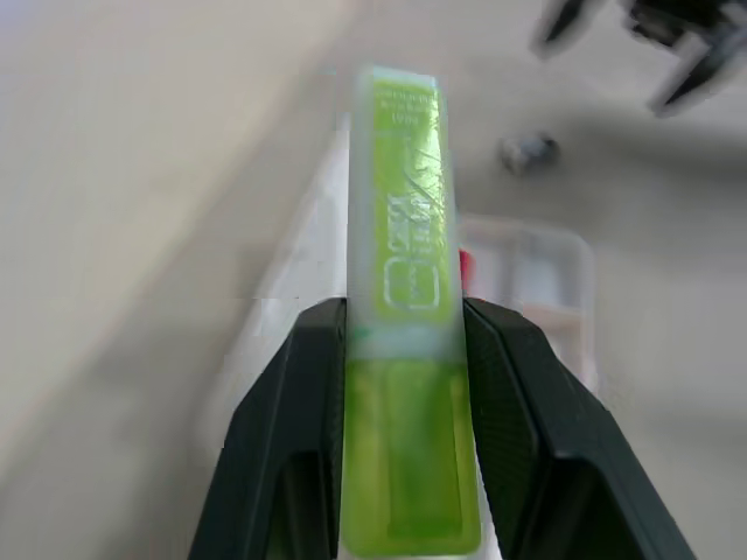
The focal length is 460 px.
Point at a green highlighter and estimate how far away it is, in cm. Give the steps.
Location: (403, 305)
Edges: (348, 313), (462, 313)
Span in pixels = 462 - 348 = 114 px
Physical span ≈ 2.3 cm
Depth = focal length · physical span / span in pixels = 460 · 2.3 / 114 = 9.3 cm
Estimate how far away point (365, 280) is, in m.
0.093
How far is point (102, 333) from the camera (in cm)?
29.0
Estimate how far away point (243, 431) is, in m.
0.061
